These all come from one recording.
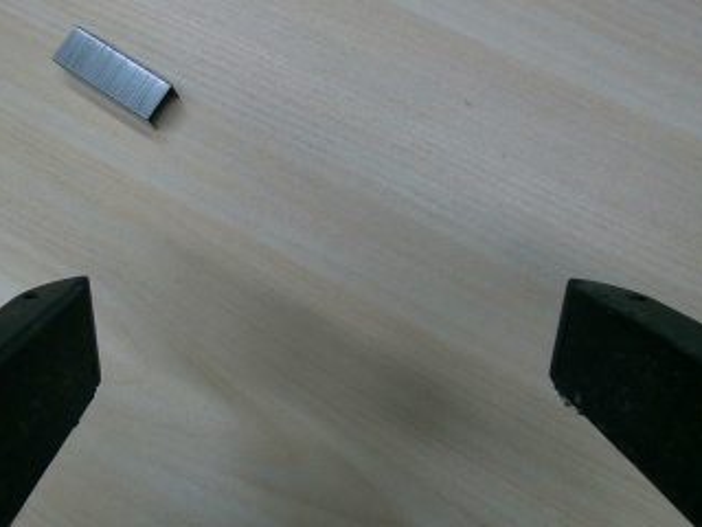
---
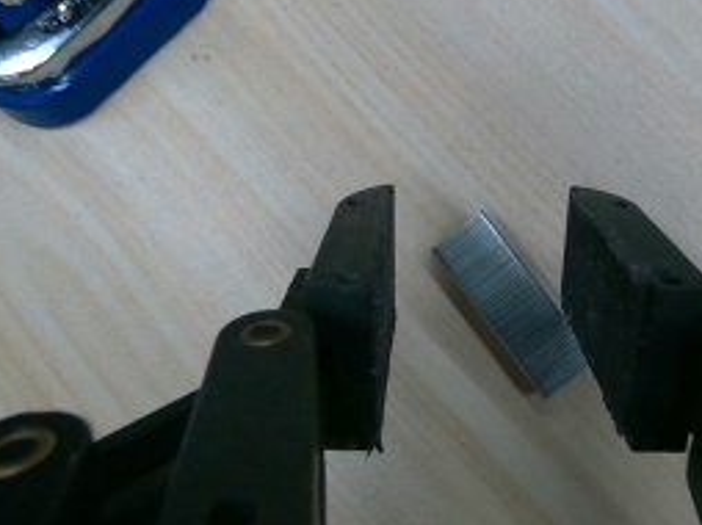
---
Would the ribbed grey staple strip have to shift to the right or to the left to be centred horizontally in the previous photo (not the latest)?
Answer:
right
